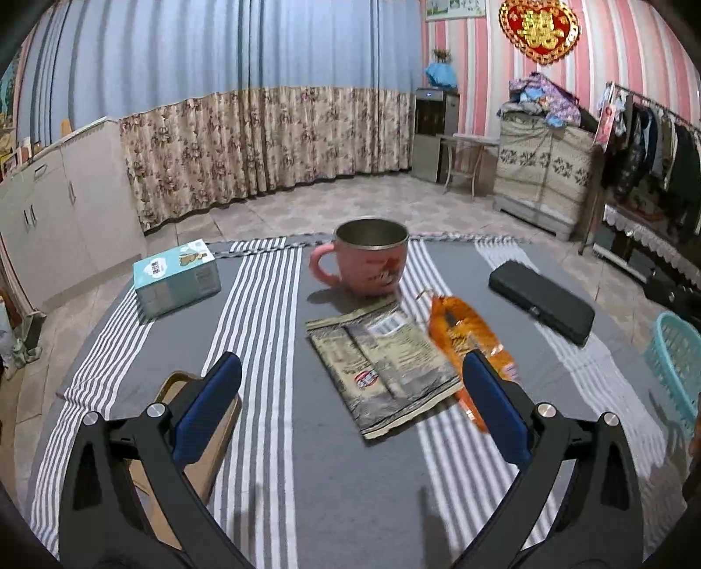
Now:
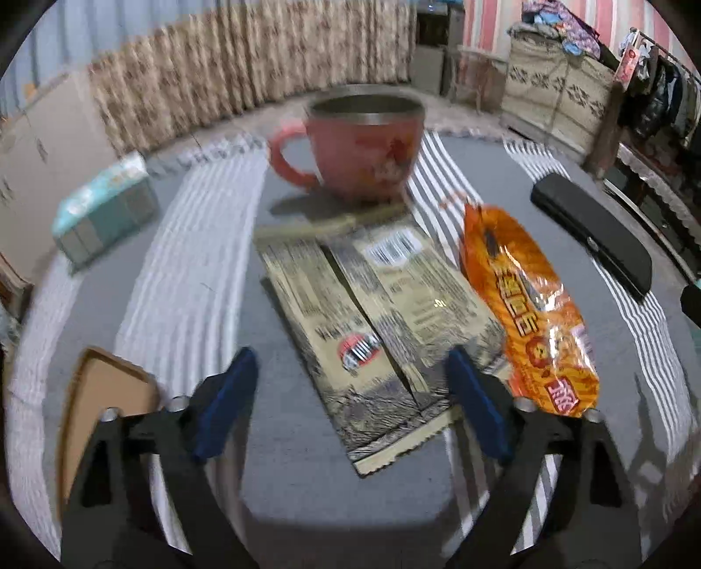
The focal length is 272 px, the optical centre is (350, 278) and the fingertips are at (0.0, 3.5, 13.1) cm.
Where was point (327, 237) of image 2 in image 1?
[347, 318]
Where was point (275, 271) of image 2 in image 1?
[317, 341]
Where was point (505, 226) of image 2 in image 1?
[460, 308]
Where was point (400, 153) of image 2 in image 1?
[392, 266]
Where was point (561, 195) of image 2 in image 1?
[510, 279]
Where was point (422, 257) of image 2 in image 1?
[404, 329]
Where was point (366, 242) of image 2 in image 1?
[371, 323]
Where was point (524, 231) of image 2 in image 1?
[473, 310]
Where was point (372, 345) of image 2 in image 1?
[373, 376]
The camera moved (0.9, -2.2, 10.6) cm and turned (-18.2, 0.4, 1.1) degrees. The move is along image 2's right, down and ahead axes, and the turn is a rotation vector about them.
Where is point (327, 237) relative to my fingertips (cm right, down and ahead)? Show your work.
In image 1: (347, 318)
Lens distortion: small
Without the rotation = (347, 318) rotated by (18.2, -0.4, -1.1) degrees = (345, 231)
Shift in x = 345 - 327 = 18 px
Pixels from centre = 345 - 350 = -5 px
Depth = (focal length * move right - pixels from centre * move ahead) / shift = (272 * 0.9 - (-5) * 10.6) / 18 = (244.8 - (-53)) / 18 = 297.8 / 18 = 16.5 cm
Right of the camera = (x - centre x) * depth / focal length = (327 - 350) * 16.5 / 272 = -1.4 cm
Down from the camera = (y - centre y) * depth / focal length = (237 - 278) * 16.5 / 272 = -2.5 cm
From the fingertips = (right, down, depth) - fingertips = (-1.4, -2.5, 16.5) - (0.0, 3.5, 13.1) = (-1.4, -6.0, 3.4) cm
Between the fingers? no
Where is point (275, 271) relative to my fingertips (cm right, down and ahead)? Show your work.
In image 1: (317, 341)
Lens distortion: small
Without the rotation = (317, 341) rotated by (18.2, -0.4, -1.1) degrees = (316, 254)
Shift in x = 316 - 275 = 41 px
Pixels from centre = 316 - 350 = -34 px
Depth = (focal length * move right - pixels from centre * move ahead) / shift = (272 * 0.9 - (-34) * 10.6) / 41 = (244.8 - (-360.4)) / 41 = 605.2 / 41 = 14.8 cm
Right of the camera = (x - centre x) * depth / focal length = (275 - 350) * 14.8 / 272 = -4.1 cm
Down from the camera = (y - centre y) * depth / focal length = (271 - 278) * 14.8 / 272 = -0.4 cm
From the fingertips = (right, down, depth) - fingertips = (-4.1, -0.4, 14.8) - (0.0, 3.5, 13.1) = (-4.1, -3.9, 1.7) cm
Between the fingers? no
